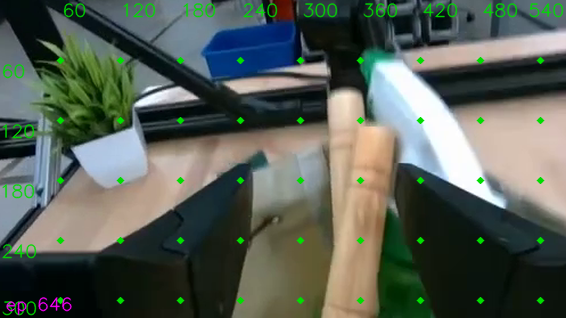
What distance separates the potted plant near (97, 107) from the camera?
Its depth is about 37 cm.

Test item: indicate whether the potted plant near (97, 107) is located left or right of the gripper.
Left, that's it.

